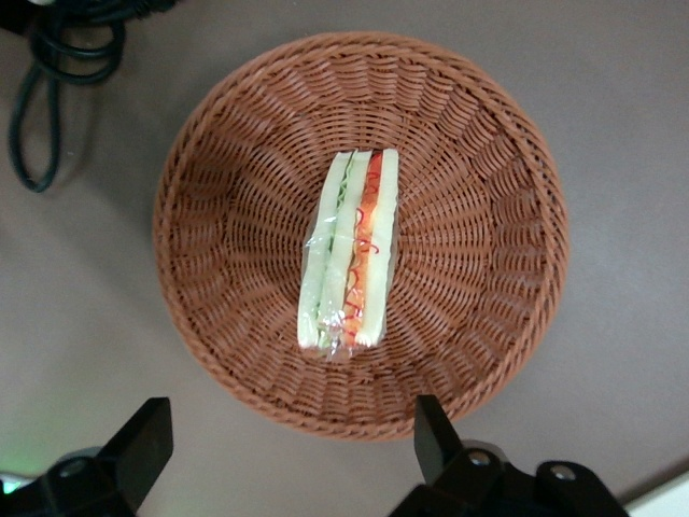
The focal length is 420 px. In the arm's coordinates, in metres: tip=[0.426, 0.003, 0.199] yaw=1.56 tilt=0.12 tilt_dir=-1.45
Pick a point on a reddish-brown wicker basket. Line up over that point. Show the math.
Reddish-brown wicker basket: pixel (481, 264)
Where the gripper would land: (338, 337)
Offset right in the picture ~ 0.099 m
Offset up in the picture ~ 0.020 m
Picture right, in the arm's axes = (cos(yaw), sin(yaw)) = (cos(1.56), sin(1.56)) = (0.011, 1.000)
Picture up, in the arm's axes = (-sin(yaw), cos(yaw)) = (-1.000, 0.011)
Move = offset right * picture right + offset up * picture up = 0.099 * (0.011, 1.000) + 0.020 * (-1.000, 0.011) = (-0.019, 0.099) m
New position = tip + move = (0.426, 0.003) + (-0.019, 0.099) = (0.407, 0.102) m
Distance to move = sqrt((-0.019)**2 + 0.099**2) = 0.101 m
Lined up already (within 0.02 m)? 0.101 >= 0.02, so no
